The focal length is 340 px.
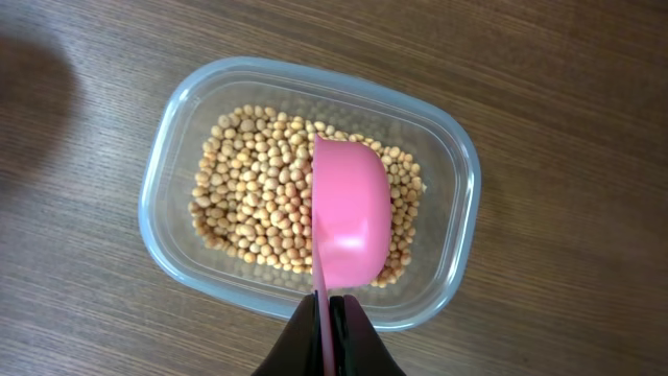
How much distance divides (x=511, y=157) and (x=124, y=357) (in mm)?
301

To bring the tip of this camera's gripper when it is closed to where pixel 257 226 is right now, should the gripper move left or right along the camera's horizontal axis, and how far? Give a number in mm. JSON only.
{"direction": "left", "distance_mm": 42}

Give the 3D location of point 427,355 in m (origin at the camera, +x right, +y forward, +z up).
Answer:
(0.067, 0.233, -0.117)

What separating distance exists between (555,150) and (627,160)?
0.058m

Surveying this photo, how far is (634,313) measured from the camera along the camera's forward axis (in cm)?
24.7

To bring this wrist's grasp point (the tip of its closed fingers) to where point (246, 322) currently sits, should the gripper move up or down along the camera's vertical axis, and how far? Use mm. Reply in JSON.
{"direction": "down", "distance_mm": 55}

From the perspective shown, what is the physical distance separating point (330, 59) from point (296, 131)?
0.074 m

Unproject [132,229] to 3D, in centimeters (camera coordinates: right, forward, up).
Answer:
(-13.2, 22.4, -2.8)

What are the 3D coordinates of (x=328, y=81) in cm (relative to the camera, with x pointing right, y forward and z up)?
(-0.1, 16.8, 5.2)

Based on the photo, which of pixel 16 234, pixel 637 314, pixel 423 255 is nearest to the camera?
pixel 423 255

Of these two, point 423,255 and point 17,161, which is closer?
point 423,255

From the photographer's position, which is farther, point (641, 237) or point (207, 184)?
point (641, 237)

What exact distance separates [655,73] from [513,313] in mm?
219

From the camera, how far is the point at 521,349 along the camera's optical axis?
23.9 centimetres

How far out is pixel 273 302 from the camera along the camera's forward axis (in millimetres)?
157

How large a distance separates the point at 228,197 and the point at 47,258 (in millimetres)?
133

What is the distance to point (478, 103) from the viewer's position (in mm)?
249

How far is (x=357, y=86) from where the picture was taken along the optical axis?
0.169 meters

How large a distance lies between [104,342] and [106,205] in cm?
8.9

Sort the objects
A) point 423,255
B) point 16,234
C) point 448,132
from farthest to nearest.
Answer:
point 16,234
point 423,255
point 448,132

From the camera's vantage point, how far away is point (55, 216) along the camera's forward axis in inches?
8.72

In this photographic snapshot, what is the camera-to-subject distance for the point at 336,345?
0.246ft

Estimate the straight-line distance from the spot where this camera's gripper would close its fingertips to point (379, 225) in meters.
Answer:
0.047

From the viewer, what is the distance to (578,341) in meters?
0.242

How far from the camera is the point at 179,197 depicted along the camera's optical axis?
0.573ft

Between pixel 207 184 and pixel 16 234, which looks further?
pixel 16 234

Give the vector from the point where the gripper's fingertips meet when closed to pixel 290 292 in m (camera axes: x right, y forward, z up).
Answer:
(-0.020, 0.075, -0.018)
